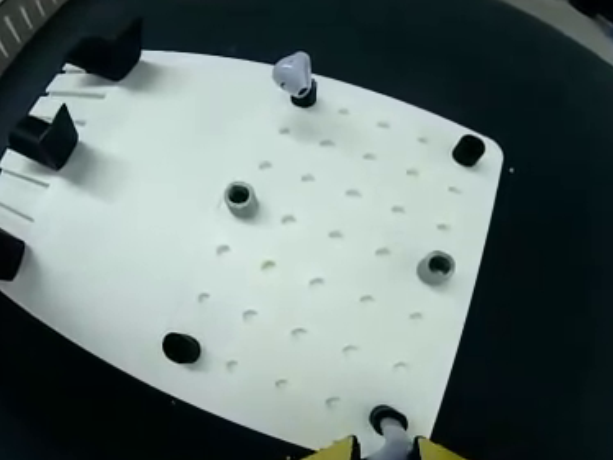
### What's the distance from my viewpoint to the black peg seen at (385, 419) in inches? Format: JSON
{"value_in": 4.2}

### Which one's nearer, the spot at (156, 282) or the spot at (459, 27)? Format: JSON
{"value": "spot at (156, 282)"}

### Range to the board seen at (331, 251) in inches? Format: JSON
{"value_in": 5.3}

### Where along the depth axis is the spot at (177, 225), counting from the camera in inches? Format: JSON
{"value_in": 5.5}

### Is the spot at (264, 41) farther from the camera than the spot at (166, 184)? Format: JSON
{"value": true}

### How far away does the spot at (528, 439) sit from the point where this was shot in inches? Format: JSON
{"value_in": 4.2}

